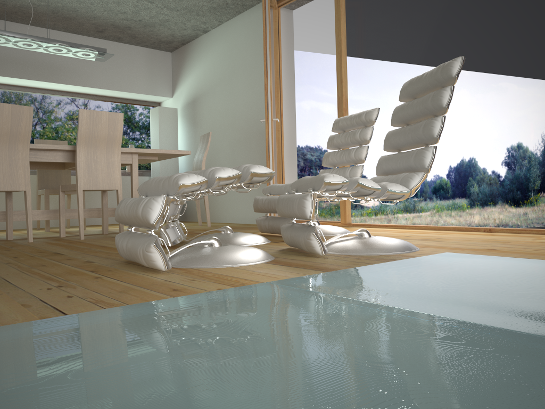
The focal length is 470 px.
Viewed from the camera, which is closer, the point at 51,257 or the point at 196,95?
the point at 51,257

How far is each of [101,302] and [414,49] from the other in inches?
132

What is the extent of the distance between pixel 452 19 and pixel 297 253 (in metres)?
2.39

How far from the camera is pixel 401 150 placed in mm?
2712

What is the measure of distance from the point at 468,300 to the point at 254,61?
14.7 feet

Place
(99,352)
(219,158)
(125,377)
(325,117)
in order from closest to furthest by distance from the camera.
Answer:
1. (125,377)
2. (99,352)
3. (219,158)
4. (325,117)

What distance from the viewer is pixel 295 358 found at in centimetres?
82

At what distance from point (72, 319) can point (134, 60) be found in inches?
234

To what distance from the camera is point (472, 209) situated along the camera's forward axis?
3.49 m

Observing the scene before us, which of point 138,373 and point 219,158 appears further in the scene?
point 219,158

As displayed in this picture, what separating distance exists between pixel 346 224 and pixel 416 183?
2.18m

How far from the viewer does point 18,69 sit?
18.4 feet

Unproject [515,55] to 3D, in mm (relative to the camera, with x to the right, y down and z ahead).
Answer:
(1671, -924, 3237)

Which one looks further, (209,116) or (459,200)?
(209,116)

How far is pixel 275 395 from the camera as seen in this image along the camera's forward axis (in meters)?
0.66

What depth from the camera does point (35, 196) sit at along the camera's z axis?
5.68 metres

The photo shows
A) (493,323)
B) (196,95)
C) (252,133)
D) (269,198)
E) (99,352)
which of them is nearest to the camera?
(99,352)

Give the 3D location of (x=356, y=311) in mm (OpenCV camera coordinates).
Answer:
(204, 293, 1143)

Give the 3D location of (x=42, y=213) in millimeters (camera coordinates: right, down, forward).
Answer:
(-2063, 211, 4239)

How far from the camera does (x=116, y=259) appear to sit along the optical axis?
7.60 ft

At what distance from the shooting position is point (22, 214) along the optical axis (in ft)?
13.6

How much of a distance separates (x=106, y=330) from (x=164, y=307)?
9.1 inches

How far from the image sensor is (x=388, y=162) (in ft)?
8.67
